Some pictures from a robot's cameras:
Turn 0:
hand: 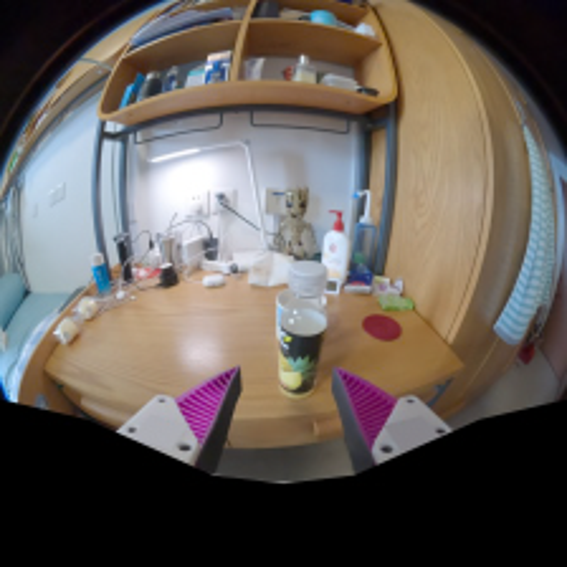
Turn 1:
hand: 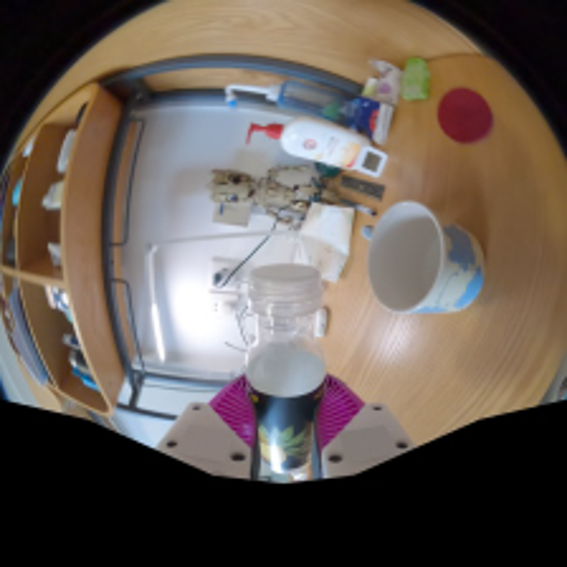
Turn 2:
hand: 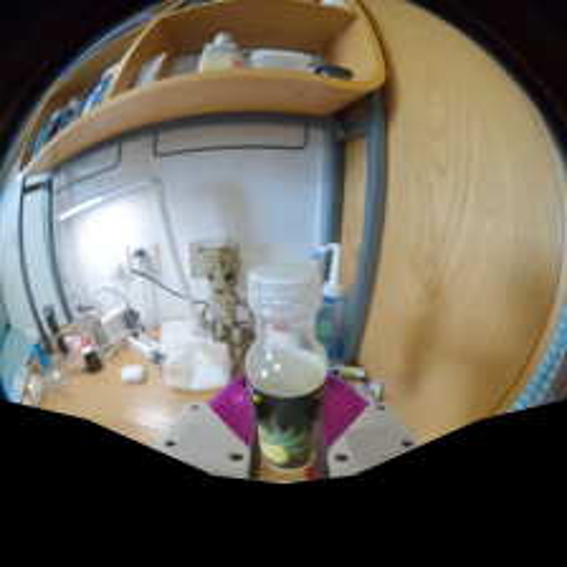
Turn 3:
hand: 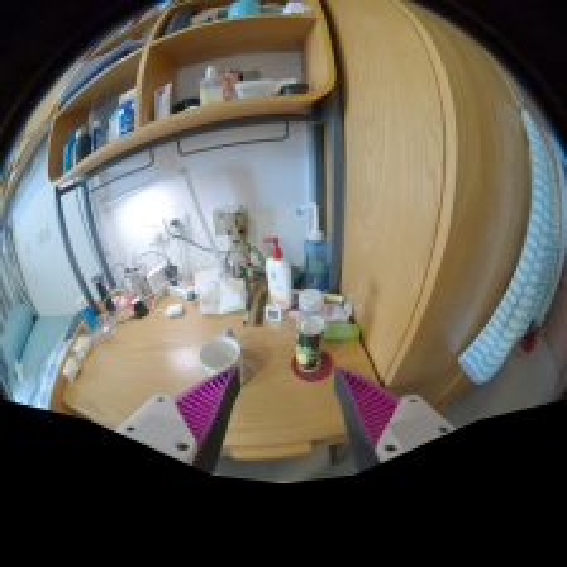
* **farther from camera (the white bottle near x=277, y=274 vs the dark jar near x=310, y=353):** The white bottle.
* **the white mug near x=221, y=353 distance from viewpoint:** 436 millimetres.
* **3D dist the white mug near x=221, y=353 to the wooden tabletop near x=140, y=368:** 245 millimetres.
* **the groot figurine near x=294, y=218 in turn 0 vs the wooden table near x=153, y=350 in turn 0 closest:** The wooden table.
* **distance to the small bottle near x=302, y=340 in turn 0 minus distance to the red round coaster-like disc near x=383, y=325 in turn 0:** -206 millimetres.
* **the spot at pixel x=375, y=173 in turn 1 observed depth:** 282 millimetres.
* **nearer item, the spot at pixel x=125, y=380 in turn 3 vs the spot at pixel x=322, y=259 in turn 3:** The spot at pixel x=125, y=380 in turn 3.
